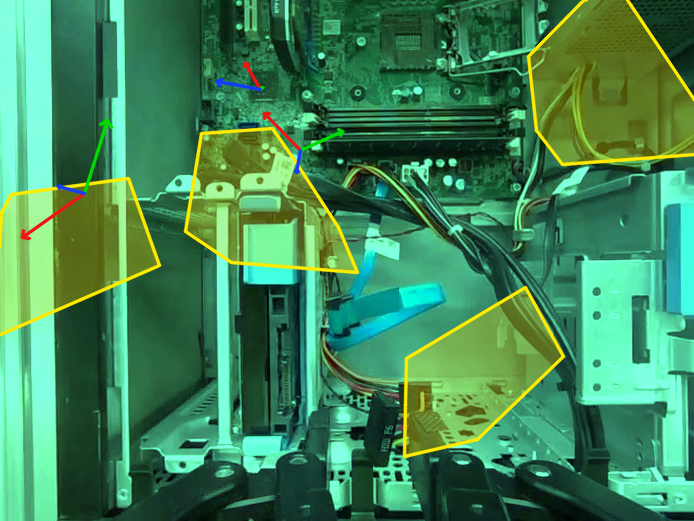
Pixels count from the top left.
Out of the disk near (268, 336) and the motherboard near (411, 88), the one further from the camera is the motherboard.
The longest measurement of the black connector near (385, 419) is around 0.03 m.
